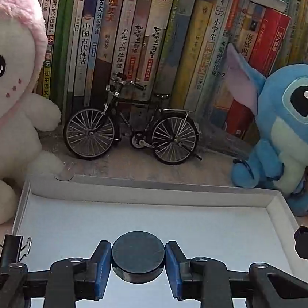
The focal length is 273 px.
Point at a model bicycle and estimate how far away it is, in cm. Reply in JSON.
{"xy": [130, 130], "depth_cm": 35.2}
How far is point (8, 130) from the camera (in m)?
0.229
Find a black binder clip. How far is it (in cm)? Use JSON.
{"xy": [9, 247], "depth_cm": 19.5}
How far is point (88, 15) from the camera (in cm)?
26.6
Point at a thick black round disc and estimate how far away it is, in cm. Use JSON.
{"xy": [138, 256], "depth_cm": 12.5}
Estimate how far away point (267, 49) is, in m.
0.298
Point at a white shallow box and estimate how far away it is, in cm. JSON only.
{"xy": [214, 192], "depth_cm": 30.2}
